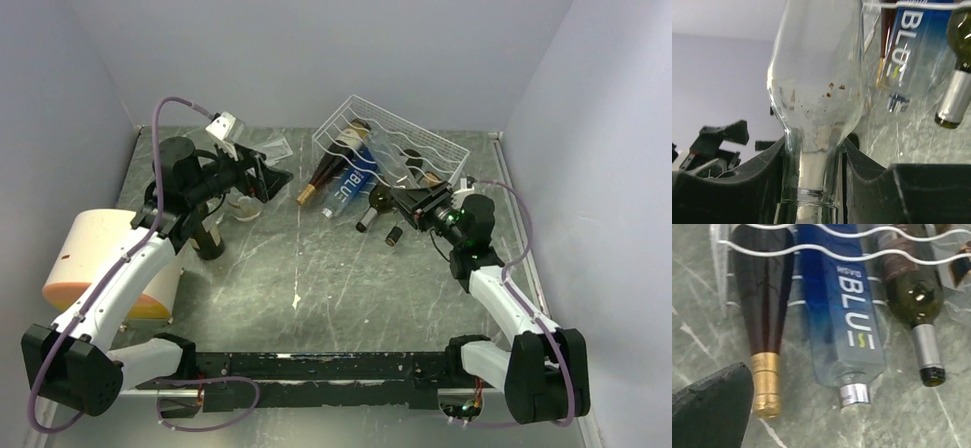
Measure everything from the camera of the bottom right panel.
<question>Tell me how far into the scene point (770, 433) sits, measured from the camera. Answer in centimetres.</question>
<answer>About 45.2 centimetres.</answer>
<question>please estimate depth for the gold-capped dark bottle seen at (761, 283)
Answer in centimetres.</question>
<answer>About 47.8 centimetres.</answer>
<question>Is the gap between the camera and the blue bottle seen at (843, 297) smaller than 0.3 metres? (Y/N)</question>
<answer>N.</answer>
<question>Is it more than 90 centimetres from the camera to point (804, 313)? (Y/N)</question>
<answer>N.</answer>
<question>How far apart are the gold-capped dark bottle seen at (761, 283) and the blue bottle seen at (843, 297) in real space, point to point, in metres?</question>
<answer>About 0.092 metres.</answer>
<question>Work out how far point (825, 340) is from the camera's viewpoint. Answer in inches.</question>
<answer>About 17.5 inches.</answer>
